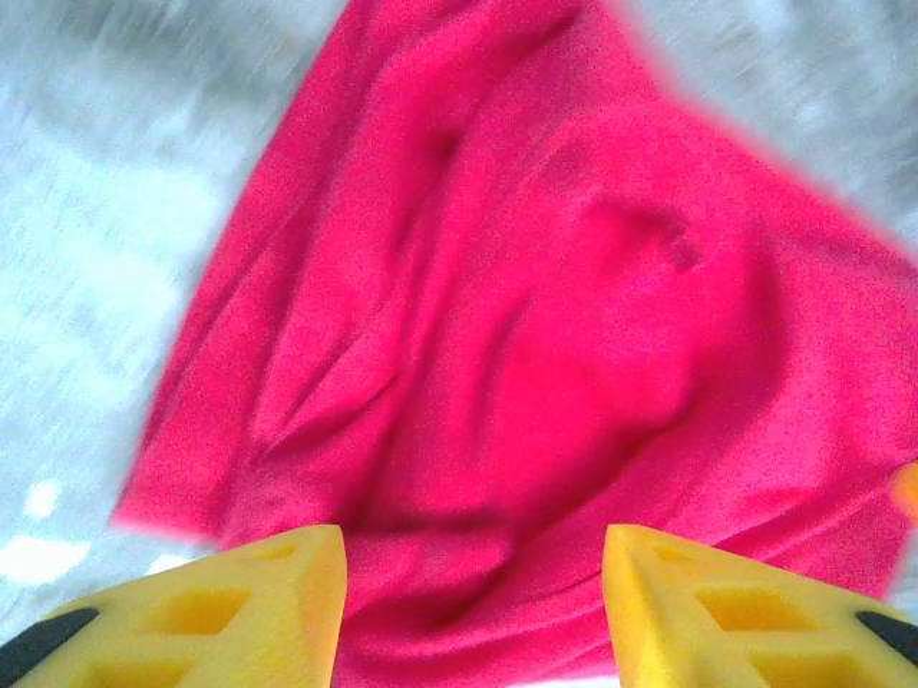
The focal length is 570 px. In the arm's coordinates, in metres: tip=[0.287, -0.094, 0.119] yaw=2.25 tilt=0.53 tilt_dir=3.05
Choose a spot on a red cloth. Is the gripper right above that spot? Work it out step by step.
Red cloth: pixel (511, 314)
Going straight down, the gripper lands at: (361, 431)
Offset right in the picture ≈ 0.053 m
Offset up in the picture ≈ 0.037 m
Picture right, in the arm's axes = (cos(yaw), sin(yaw)) = (cos(2.25), sin(2.25)) = (-0.628, 0.778)
Picture up, in the arm's axes = (-sin(yaw), cos(yaw)) = (-0.778, -0.628)
Move = offset right × picture right + offset up × picture up = 0.053 × (-0.628, 0.778) + 0.037 × (-0.778, -0.628) = (-0.062, 0.018) m
Goal = tip + move = (0.287, -0.094) + (-0.062, 0.018) = (0.225, -0.076) m
Distance to move = √((-0.062)² + 0.018²) = 0.065 m
Lined up (within 0.02 m)? 0.065 ≥ 0.02, so no
